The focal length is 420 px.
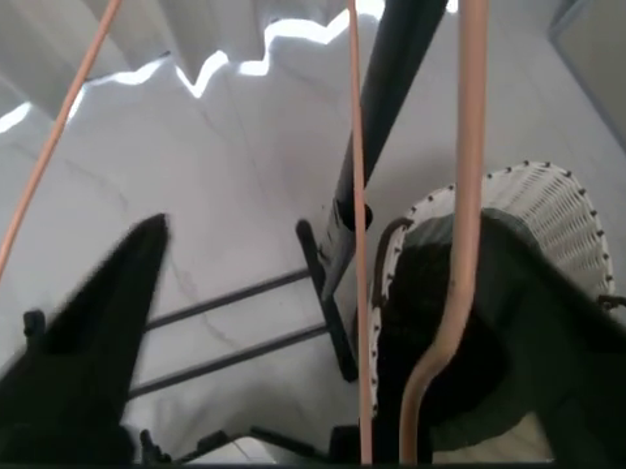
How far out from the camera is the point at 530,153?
1.147m

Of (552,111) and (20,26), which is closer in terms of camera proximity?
(20,26)

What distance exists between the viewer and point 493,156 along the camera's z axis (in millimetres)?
1138

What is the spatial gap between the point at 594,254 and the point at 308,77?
0.810 m

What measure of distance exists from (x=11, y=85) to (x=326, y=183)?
0.794 m

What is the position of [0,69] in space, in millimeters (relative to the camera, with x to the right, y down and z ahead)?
(-690, -365, 867)

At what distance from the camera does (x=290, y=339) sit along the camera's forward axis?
1033 millimetres

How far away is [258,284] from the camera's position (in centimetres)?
105.7

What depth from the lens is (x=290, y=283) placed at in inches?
41.68

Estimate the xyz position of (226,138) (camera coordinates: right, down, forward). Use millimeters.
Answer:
(-236, -258, 1124)

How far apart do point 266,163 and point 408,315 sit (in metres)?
0.527

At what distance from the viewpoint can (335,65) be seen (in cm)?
116.3

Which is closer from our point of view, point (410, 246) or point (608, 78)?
point (410, 246)

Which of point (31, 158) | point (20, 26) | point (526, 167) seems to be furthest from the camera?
point (31, 158)

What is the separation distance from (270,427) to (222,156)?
0.695 metres

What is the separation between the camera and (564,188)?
67.9 centimetres

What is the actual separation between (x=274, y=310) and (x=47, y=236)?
63.0cm

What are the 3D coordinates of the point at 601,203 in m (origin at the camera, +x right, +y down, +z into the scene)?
(0.738, -0.079, 1.126)

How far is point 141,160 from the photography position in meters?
1.102

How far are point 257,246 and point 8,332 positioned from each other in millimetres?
675

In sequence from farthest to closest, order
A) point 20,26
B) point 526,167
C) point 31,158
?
point 31,158 > point 20,26 > point 526,167

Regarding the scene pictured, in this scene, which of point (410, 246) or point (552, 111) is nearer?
point (410, 246)

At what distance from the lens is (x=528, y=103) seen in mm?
1164
